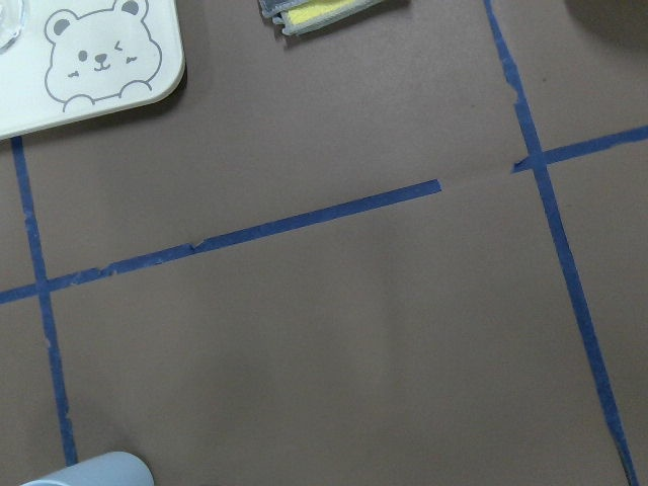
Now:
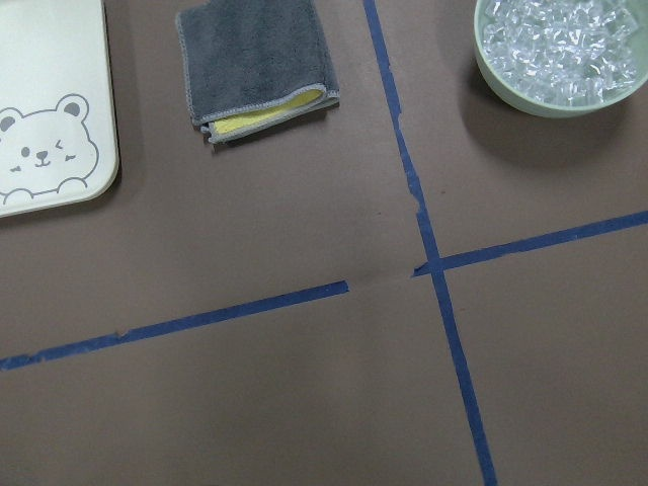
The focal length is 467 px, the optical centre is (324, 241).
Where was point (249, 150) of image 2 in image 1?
[325, 43]
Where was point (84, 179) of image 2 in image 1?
[148, 82]
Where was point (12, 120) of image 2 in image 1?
[67, 23]
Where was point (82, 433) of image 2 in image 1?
[160, 347]
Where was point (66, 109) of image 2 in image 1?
[123, 8]
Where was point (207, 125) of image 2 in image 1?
[279, 15]
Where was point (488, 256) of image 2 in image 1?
[596, 148]
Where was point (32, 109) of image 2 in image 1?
[88, 10]
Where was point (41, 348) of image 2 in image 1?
[111, 261]
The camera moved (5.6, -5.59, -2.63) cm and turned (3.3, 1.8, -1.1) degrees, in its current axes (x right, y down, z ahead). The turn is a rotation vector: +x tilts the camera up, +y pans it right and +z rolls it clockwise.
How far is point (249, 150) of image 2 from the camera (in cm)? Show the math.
In image 1: (325, 43)
Lens distortion: small
With the camera's turn undone = (325, 43) rotated by (-3.3, -1.8, 1.1) degrees = (314, 74)
Shift in y = 74 - 150 = -76 px
Pixels from centre = 74 - 241 = -167 px
Depth = (focal length * move down - pixels from centre * move ahead) / shift = (467 * (-5.59) - (-167) * (-2.63)) / (-76) = (-2610.53 - 439.21) / (-76) = -3049.74 / (-76) = 40.1 cm
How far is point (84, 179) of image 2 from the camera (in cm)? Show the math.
In image 1: (148, 82)
Lens distortion: small
With the camera's turn undone = (148, 82) rotated by (-3.3, -1.8, 1.1) degrees = (137, 106)
Shift in y = 106 - 179 = -73 px
Pixels from centre = 106 - 241 = -135 px
Depth = (focal length * move down - pixels from centre * move ahead) / shift = (467 * (-5.59) - (-135) * (-2.63)) / (-73) = (-2610.53 - 355.05) / (-73) = -2965.58 / (-73) = 40.6 cm
